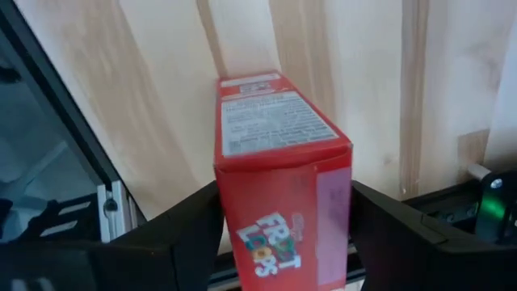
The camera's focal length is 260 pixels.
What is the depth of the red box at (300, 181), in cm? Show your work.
True size ≈ 4.1 cm
Edges: (216, 181), (350, 181)
Size in the image = 350 - 216 = 134 px
Depth = focal length · true size / size in the image = 260 · 4.1 / 134 = 8.0 cm
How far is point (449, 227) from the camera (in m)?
0.066
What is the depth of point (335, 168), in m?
0.079
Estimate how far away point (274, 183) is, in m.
0.078
